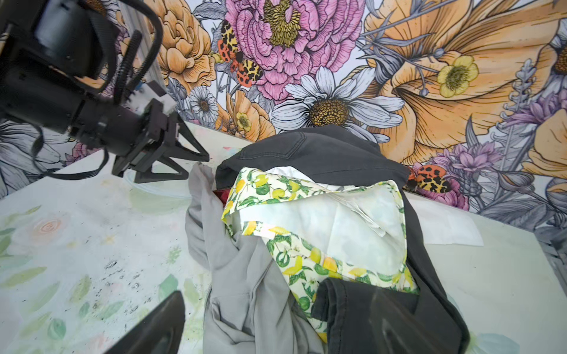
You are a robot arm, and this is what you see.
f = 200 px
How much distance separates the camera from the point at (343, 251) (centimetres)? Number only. 27.5
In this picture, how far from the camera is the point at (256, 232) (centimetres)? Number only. 24.3
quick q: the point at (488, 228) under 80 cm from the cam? yes
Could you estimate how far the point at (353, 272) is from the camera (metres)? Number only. 0.269
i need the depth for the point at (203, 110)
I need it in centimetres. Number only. 72.9
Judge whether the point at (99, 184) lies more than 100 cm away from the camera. no
